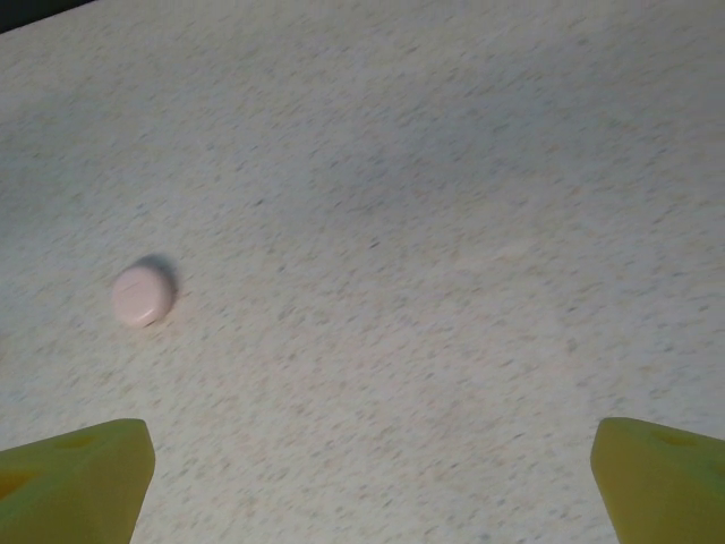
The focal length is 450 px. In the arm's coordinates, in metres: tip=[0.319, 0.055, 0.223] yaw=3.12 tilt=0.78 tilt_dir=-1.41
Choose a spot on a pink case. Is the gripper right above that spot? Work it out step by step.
Pink case: at (143, 295)
Where the gripper would land: (426, 422)
Gap right in the picture: about -0.214 m
Gap up in the picture: about 0.094 m
Picture right, in the arm's axes = (cos(yaw), sin(yaw)) = (cos(3.12), sin(3.12)) = (-1.000, 0.022)
Picture up, in the arm's axes = (-sin(yaw), cos(yaw)) = (-0.022, -1.000)
Move = gap right * picture right + gap up * picture up = -0.214 * (-1.000, 0.022) + 0.094 * (-0.022, -1.000) = (0.212, -0.099) m
New position = tip + move = (0.319, 0.055) + (0.212, -0.099) = (0.531, -0.044) m
Length of the move = sqrt(0.212^2 + (-0.099)^2) = 0.234 m
Lined up (within 0.02 m)? 0.234 >= 0.02, so no
